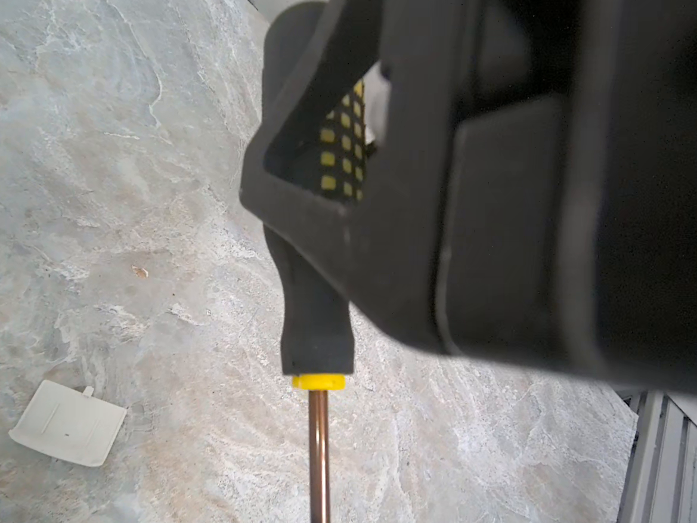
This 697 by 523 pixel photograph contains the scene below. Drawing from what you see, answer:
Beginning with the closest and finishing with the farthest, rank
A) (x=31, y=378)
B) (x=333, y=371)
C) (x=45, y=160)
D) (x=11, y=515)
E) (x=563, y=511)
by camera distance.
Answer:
(x=333, y=371) → (x=11, y=515) → (x=31, y=378) → (x=45, y=160) → (x=563, y=511)

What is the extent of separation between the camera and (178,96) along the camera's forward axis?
0.389m

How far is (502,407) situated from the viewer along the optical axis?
375mm

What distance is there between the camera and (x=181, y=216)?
314mm

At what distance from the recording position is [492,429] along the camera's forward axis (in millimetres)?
354

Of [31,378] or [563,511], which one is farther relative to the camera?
[563,511]

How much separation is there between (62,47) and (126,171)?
13.9 centimetres

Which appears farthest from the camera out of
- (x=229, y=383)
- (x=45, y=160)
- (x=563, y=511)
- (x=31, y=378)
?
(x=563, y=511)

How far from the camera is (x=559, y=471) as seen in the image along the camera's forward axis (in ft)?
1.201

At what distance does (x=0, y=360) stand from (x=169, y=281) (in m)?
0.110

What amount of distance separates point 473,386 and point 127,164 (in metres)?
0.349

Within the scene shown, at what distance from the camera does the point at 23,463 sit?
0.177 metres

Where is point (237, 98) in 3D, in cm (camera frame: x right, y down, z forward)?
(-12.0, -15.6, 43.2)

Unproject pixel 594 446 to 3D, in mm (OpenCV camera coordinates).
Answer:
(239, 173, 409)

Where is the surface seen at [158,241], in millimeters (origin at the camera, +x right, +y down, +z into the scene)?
(-145, -14, 291)

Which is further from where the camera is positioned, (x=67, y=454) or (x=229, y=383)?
(x=229, y=383)

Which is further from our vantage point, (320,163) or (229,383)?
(229,383)

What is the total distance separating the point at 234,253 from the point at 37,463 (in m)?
0.188

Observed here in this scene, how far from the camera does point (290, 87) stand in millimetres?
88

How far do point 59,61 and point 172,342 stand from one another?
266 millimetres

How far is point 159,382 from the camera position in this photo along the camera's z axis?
0.769 ft

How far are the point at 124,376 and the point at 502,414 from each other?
1.045 ft

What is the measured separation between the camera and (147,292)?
264 mm
